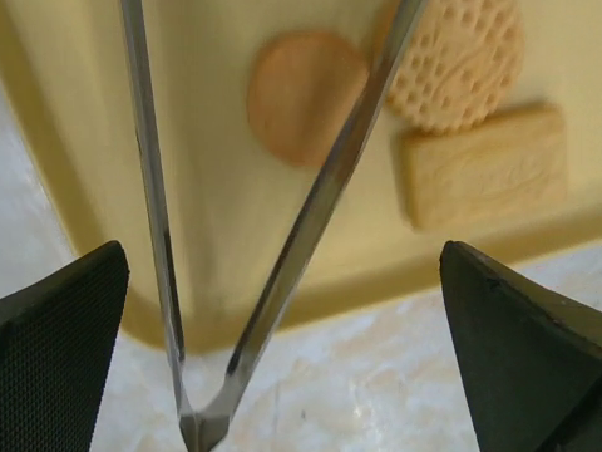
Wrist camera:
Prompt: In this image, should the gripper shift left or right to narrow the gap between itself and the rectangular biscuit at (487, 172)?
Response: right

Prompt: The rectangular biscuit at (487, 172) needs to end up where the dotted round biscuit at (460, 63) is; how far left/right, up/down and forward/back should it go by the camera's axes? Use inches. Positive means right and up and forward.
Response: [-0.5, 1.3, -0.6]

